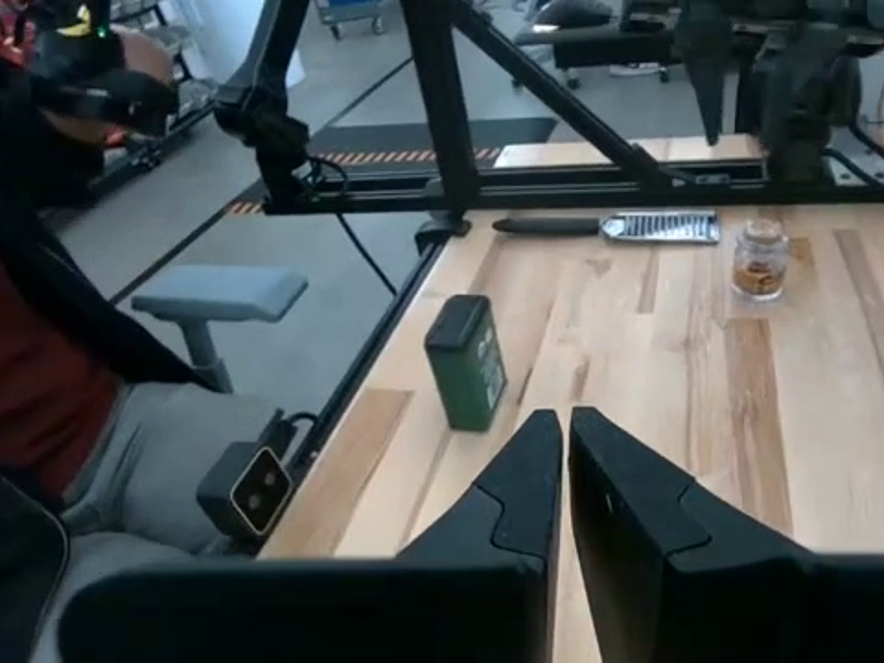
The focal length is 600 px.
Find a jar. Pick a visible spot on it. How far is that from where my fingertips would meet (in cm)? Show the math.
Where the fingertips would meet: at (568, 435), depth ≈ 10.9 cm
Jar: at (765, 247), depth ≈ 46.7 cm
Forward = object depth − fingertip depth = 46.7 − 10.9 = 35.8 cm
Right of the fingertips ≈ 18.9 cm
Down from the fingertips ≈ -8.5 cm
Straight-line distance = √(forward² + right² + down²) = √(35.8² + 18.9² + (-8.5)²) = 41.4 cm
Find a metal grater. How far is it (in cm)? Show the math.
Location: (674, 227)
Edges: (601, 224), (717, 227)
Apparent size = √((717 − 601)² + (227 − 224)²) = 116 px
Physical size ≈ 11.5 cm
Depth = focal length × physical size ÷ apparent size = 600 × 11.5 ÷ 116 = 59.5 cm
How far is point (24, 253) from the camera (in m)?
0.57
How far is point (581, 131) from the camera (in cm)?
61.7
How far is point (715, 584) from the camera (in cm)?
4.9
